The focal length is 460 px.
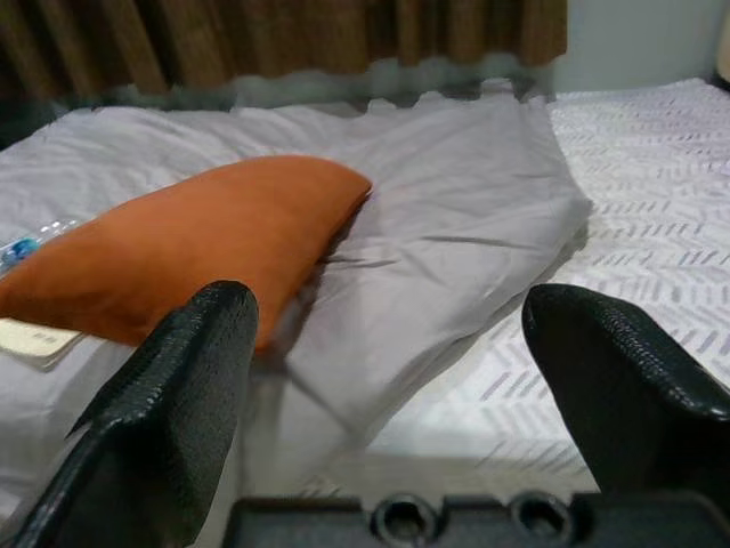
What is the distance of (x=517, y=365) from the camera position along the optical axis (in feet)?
1.452

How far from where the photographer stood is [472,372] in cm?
44.0

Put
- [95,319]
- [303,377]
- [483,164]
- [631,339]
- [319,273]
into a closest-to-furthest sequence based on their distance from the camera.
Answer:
[631,339]
[95,319]
[303,377]
[319,273]
[483,164]

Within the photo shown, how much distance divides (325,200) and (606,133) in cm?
63.4

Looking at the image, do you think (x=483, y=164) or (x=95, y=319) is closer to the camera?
(x=95, y=319)

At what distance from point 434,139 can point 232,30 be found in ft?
1.964

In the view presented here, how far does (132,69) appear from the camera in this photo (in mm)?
1130

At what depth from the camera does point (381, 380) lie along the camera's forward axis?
1.335 ft

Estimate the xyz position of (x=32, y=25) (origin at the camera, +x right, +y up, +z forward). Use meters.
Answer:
(-0.809, 0.593, 1.132)

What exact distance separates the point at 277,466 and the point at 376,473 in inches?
3.41

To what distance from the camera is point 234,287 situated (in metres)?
0.097

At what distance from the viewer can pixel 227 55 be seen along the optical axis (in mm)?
1140

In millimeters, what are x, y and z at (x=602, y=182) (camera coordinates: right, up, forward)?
(378, 139, 736)

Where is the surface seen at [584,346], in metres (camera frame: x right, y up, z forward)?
(0.038, -0.013, 0.081)

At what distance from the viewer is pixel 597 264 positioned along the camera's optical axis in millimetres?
555

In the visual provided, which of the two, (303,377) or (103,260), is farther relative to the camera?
(303,377)

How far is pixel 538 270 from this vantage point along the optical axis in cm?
51.8

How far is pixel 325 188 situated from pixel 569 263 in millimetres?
316

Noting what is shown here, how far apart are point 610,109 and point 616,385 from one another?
1.100 meters

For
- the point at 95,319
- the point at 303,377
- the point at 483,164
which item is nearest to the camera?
the point at 95,319

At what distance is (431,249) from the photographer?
21.14 inches

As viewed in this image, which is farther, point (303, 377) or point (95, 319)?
point (303, 377)

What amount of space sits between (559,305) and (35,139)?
141.1 cm
